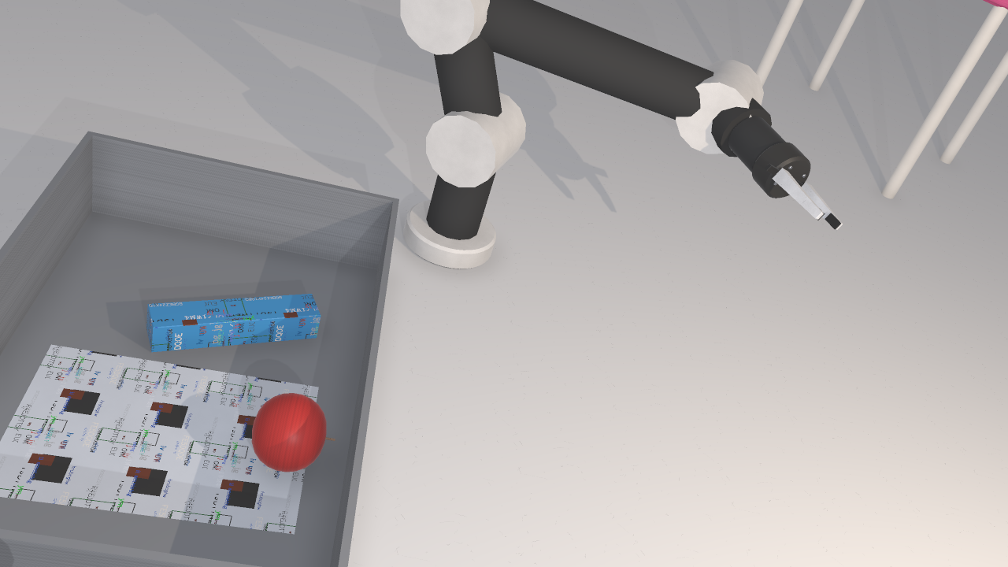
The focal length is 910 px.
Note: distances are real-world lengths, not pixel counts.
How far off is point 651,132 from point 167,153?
41.62 inches

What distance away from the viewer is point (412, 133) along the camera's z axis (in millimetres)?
1627

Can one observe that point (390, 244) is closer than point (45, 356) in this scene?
No

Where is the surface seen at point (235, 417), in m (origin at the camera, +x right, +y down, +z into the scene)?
(-0.296, 0.148, 1.003)

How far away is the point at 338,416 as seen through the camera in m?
1.045

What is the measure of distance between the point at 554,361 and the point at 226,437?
0.450 metres

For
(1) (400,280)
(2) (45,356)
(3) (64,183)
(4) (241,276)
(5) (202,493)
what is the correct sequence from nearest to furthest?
(5) (202,493), (2) (45,356), (3) (64,183), (4) (241,276), (1) (400,280)

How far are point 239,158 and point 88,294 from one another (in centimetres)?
39.3

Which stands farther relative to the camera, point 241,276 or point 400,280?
point 400,280

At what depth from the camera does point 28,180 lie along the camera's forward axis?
1.236m

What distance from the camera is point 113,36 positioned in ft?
5.295

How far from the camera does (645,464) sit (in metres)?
1.122

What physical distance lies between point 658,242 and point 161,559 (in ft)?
3.398

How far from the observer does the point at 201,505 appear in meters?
0.904

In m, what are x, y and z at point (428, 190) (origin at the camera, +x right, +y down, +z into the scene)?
(-0.123, -0.151, 1.489)

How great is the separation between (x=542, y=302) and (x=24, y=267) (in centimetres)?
67.1

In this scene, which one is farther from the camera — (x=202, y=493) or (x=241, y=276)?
(x=241, y=276)

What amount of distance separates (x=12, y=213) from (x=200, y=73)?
51.1cm

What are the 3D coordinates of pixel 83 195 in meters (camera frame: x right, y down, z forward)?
(-0.537, -0.112, 1.164)

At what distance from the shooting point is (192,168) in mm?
1179

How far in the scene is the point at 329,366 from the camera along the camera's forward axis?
3.626ft

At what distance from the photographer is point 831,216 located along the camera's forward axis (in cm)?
116.6

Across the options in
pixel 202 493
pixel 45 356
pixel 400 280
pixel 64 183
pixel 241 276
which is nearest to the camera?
pixel 202 493
